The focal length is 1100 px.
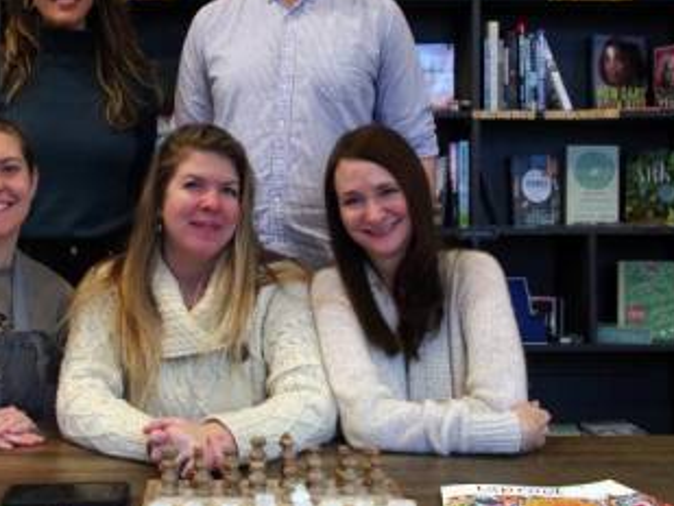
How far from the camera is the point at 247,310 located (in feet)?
5.96

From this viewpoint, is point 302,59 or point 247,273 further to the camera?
point 302,59

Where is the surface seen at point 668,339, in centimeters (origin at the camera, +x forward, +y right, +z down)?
(345, 98, 25)

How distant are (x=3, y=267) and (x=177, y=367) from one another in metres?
0.39

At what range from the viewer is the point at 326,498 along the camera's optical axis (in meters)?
1.21

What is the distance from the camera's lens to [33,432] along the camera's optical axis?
1669 mm

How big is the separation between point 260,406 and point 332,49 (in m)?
1.05

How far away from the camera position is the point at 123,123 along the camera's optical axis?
7.74ft

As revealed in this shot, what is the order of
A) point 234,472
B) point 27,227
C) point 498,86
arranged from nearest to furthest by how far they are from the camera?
1. point 234,472
2. point 27,227
3. point 498,86

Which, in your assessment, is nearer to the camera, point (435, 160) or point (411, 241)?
point (411, 241)

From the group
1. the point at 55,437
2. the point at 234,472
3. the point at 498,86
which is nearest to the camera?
the point at 234,472

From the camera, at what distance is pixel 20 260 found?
6.35ft

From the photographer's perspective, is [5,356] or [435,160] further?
[435,160]

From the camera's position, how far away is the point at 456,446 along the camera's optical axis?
1632mm

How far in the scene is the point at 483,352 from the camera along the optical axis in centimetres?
183

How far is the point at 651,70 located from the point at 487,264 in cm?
187

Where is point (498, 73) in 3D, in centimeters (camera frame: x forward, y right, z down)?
(329, 47, -53)

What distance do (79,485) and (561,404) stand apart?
99.3 inches

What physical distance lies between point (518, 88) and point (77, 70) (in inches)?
57.2

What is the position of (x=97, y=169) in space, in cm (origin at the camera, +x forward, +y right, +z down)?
(235, -52, -18)

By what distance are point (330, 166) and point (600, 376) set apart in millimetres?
2044

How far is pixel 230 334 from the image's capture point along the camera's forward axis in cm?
178

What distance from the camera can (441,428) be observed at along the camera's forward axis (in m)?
1.63
